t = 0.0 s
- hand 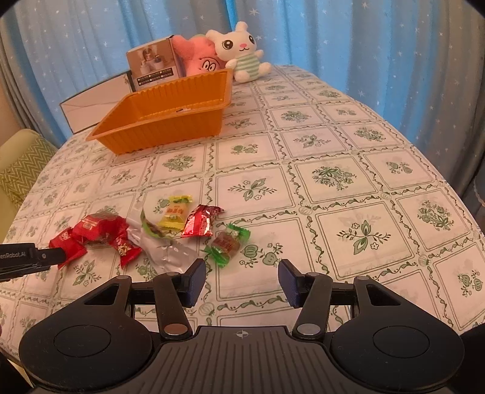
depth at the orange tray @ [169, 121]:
32.6 cm
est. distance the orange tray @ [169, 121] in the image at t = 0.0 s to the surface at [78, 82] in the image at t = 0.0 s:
104.4 cm
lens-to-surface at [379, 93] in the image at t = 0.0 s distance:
68.1 cm
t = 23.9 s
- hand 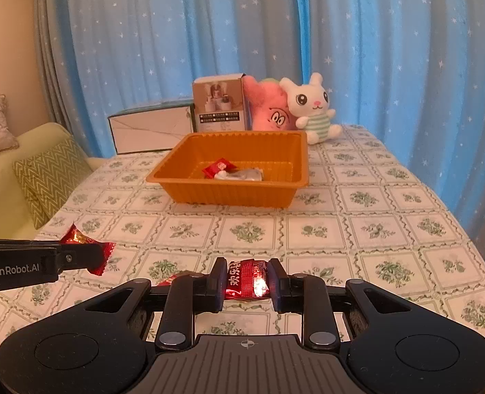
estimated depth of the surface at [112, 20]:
89.7 cm
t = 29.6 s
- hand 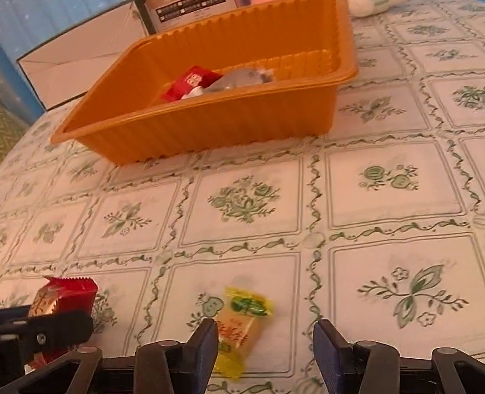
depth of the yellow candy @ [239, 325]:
17.2 cm
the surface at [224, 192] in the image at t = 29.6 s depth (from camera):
26.8 cm
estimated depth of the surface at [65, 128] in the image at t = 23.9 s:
131.6 cm
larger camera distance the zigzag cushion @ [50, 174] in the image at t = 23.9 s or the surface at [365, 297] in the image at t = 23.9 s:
the zigzag cushion @ [50, 174] in the image at t = 23.9 s
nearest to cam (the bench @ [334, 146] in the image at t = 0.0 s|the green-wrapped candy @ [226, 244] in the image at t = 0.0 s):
the green-wrapped candy
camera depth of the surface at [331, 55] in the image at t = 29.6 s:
37.2 cm
